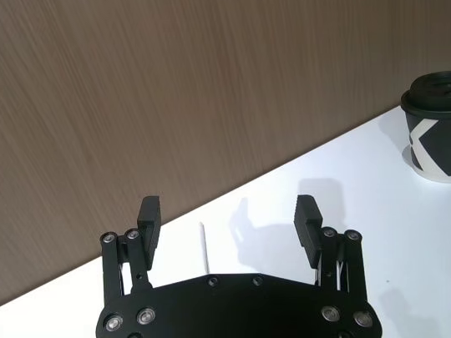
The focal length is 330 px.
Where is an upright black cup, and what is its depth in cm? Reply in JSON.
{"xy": [443, 138], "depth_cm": 34.4}
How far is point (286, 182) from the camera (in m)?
0.46
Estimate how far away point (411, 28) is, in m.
0.53
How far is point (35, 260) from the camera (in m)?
0.38
